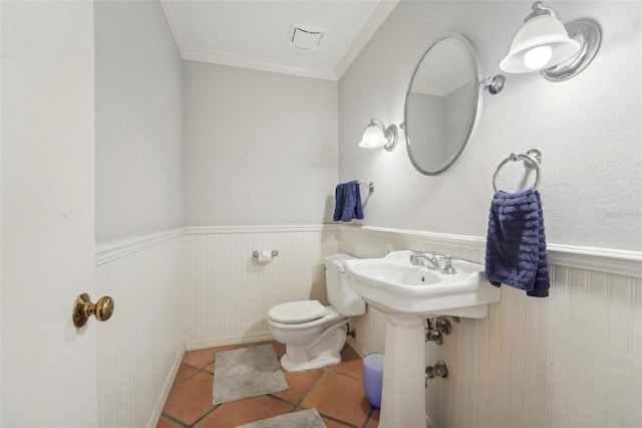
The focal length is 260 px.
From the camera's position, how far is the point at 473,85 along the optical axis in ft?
3.64

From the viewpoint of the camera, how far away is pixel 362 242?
2.01 m

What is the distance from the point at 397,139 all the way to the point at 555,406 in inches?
53.3

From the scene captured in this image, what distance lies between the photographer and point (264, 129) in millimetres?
2332

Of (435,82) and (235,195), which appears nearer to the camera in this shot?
(435,82)

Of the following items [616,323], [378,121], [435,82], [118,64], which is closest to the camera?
[616,323]

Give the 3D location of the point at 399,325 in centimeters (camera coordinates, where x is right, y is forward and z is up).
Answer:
(33, 111, -46)

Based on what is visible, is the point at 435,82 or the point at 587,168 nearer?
the point at 587,168

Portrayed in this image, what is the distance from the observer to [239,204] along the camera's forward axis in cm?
228

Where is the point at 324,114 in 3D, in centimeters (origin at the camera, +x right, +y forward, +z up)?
(3, 248, 94)

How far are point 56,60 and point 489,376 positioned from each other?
155 centimetres

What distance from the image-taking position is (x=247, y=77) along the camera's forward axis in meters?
2.29

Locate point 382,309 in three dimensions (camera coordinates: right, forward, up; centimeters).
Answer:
(25, 106, -38)

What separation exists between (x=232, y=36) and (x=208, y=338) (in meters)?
2.38

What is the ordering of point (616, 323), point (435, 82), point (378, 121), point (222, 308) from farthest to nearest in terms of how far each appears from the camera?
point (222, 308) → point (378, 121) → point (435, 82) → point (616, 323)

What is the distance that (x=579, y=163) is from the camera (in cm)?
79

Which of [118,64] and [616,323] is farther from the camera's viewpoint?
[118,64]

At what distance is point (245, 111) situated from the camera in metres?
2.29

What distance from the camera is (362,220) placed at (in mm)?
2086

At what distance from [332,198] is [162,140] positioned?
143cm

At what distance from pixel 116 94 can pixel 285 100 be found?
156 centimetres

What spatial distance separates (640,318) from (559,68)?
73 centimetres

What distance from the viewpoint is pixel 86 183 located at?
22.3 inches
